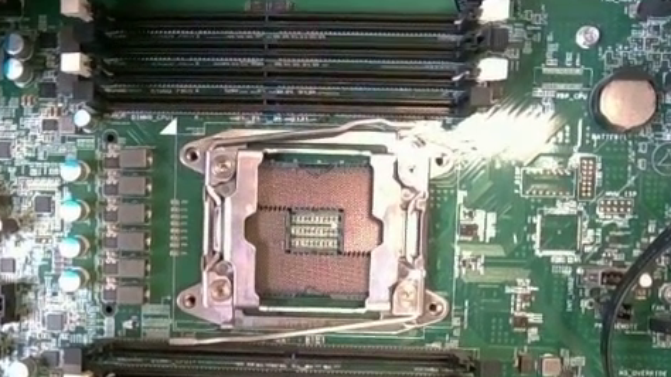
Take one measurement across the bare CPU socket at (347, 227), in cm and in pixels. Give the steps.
Physical size ≈ 8.0 cm
Edge pixels: (207, 230), (424, 226)
Size in the image = √((424 − 207)² + (230 − 226)²) = 217 px
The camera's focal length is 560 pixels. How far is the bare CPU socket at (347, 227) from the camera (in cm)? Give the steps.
Distance from the camera = focal length × physical size ÷ size in the image = 560 × 8.0 ÷ 217 = 20.6 cm
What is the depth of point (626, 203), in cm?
20.6
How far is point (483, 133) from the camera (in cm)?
20.7
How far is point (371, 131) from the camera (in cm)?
20.8
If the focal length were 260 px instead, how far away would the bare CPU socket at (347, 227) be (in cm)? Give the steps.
Distance from the camera = focal length × physical size ÷ size in the image = 260 × 8.0 ÷ 217 = 9.6 cm
